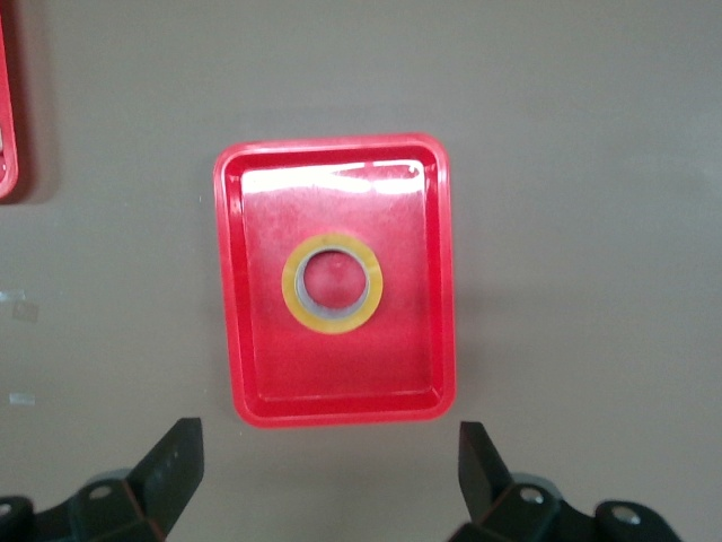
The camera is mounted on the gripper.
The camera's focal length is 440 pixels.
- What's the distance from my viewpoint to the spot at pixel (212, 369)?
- The distance from the camera to the spot at pixel (212, 369) is 54.3 cm.
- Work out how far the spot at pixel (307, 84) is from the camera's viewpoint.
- Judging by eye, the spot at pixel (307, 84) is 50.6 cm from the camera.
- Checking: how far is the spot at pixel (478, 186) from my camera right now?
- The z-distance from the camera to the spot at pixel (478, 186) is 51.9 cm.
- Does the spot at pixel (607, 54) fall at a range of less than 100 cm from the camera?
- yes
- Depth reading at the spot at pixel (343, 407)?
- The spot at pixel (343, 407) appears at a camera distance of 53.2 cm.
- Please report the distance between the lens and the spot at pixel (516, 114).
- In camera coordinates, the spot at pixel (516, 114) has a depth of 51.0 cm.
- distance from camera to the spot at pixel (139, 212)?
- The photo places the spot at pixel (139, 212) at a depth of 52.2 cm.
